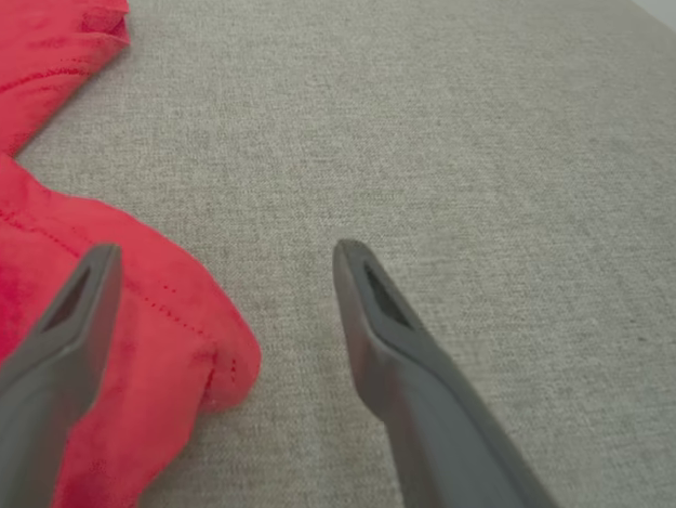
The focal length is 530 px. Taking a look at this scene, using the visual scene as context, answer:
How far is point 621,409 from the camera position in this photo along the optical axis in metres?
0.152

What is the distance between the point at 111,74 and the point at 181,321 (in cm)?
13.7

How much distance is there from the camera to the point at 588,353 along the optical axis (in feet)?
0.527

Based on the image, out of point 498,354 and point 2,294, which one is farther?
point 498,354

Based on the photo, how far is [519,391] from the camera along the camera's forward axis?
5.89 inches

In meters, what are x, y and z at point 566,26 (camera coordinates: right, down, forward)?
(0.121, -0.122, 0.297)

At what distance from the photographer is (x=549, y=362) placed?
157mm

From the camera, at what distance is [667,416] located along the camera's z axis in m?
0.154

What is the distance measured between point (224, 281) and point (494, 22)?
0.217 m

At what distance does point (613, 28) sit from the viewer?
30.8 cm

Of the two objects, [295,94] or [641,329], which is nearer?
[641,329]

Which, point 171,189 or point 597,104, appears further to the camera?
point 597,104

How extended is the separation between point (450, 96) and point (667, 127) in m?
0.094

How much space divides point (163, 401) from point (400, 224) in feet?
0.319

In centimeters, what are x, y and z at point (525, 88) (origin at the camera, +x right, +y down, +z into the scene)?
(8.1, -7.3, 24.3)

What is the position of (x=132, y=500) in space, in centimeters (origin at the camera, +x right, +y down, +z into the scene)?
(-4.1, 4.9, 10.5)

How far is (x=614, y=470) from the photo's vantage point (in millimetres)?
142

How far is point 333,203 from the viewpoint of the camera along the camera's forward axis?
0.580 ft

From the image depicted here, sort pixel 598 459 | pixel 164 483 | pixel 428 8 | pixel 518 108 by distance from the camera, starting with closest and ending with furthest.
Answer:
1. pixel 164 483
2. pixel 598 459
3. pixel 518 108
4. pixel 428 8

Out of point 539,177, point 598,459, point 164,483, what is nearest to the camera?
point 164,483

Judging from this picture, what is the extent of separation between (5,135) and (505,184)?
0.174 m

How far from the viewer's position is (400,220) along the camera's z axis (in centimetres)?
17.8

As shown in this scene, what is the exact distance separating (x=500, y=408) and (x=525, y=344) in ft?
0.070
